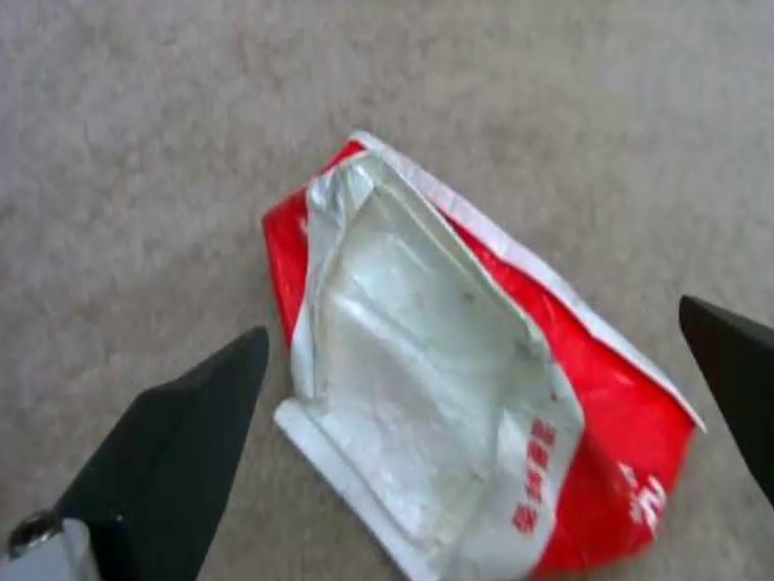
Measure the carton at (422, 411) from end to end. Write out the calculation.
Physical span: about 10.4 cm
Endpoints: (336, 490), (564, 282)
Apparent span = sqrt((564 - 336)^2 + (490 - 282)^2) = 309 px
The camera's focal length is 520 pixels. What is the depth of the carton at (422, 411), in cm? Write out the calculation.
Distance = focal length * physical span / apparent span = 520 * 10.4 / 309 = 17.5 cm
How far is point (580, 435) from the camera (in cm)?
15.6
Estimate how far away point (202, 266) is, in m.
0.198
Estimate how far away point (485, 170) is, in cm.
24.6
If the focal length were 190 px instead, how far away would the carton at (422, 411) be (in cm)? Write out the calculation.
Distance = focal length * physical span / apparent span = 190 * 10.4 / 309 = 6.4 cm
